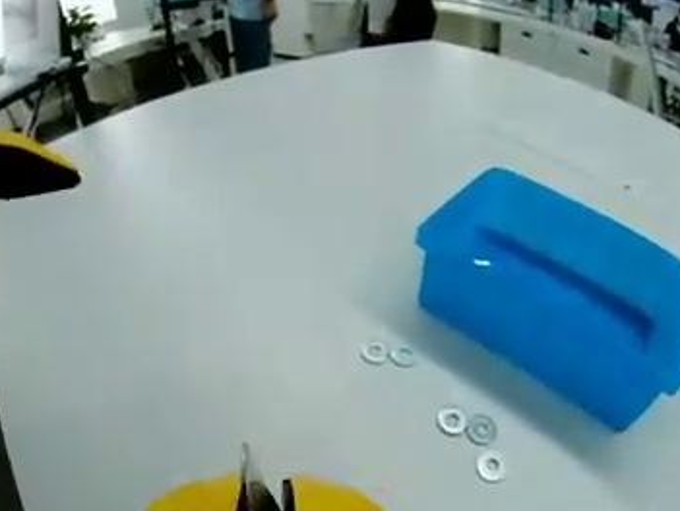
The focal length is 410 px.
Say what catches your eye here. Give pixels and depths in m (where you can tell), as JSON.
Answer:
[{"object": "seemingly empty container", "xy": [558, 287], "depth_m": 0.262}, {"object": "tabletop", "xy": [221, 229], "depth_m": 0.312}, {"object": "tweezers", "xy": [248, 477]}]

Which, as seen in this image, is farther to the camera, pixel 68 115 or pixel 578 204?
pixel 68 115

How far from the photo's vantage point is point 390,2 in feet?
4.512

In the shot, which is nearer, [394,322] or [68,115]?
[394,322]

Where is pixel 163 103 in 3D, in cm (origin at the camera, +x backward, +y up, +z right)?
(-61.5, 26.5, -28.9)

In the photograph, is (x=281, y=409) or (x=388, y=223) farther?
(x=388, y=223)

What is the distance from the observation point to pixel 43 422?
0.554ft

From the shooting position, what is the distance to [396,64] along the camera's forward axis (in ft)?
2.527

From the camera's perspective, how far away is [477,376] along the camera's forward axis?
20.9 centimetres

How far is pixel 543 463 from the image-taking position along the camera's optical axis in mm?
166

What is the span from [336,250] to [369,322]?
0.071m

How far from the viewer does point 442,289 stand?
0.227 meters

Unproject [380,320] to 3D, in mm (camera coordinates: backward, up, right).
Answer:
(-241, -38, 25)

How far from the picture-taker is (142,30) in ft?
6.966

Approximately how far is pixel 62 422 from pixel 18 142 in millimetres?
151

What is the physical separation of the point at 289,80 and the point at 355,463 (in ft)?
2.127

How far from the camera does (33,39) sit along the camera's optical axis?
0.518m

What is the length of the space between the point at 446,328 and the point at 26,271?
1.085ft
